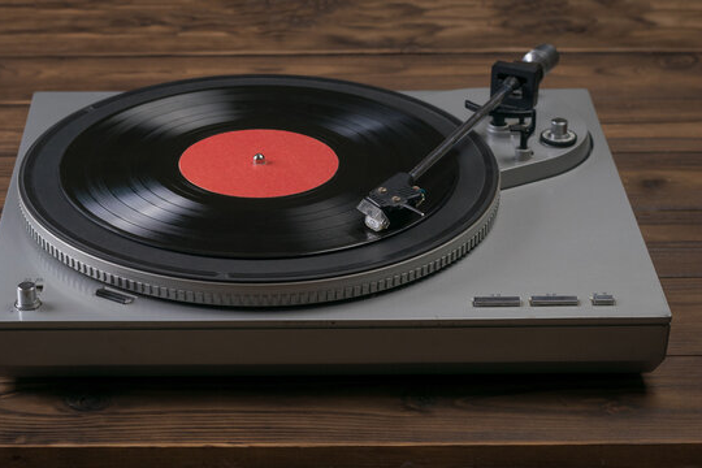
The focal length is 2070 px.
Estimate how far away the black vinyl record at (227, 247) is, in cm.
136.1
